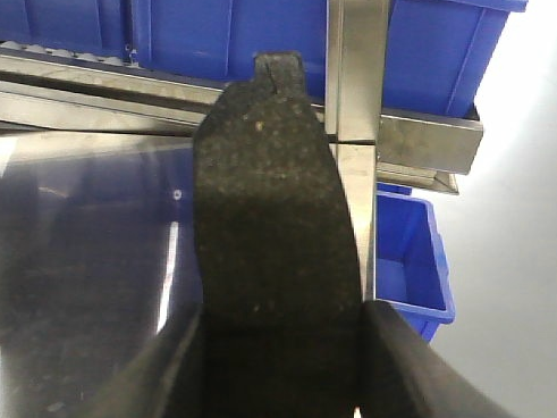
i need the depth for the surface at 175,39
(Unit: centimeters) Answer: 70.7cm from the camera.
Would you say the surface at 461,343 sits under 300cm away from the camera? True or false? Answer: True
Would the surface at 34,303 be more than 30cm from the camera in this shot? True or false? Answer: True
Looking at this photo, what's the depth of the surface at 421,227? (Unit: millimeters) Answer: Roughly 1252mm from the viewpoint.
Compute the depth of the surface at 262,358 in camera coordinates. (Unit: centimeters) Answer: Maybe 11.4cm.
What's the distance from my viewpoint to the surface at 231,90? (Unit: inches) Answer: 4.9in.
